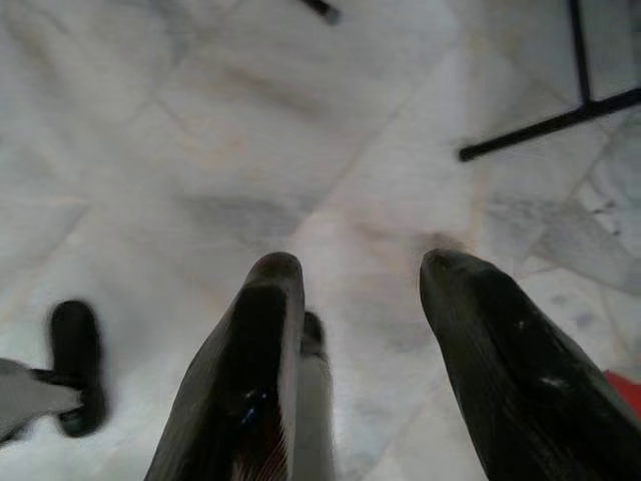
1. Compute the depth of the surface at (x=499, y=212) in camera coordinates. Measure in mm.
Approximately 681 mm.
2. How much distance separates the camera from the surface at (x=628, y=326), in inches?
That's 26.8 in.
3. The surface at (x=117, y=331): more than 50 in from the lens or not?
no
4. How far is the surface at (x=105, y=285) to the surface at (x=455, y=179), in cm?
That's roughly 58.6 cm.
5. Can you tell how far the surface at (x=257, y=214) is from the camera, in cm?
Maybe 64.9 cm.
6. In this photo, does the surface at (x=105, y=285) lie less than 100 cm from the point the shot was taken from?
yes
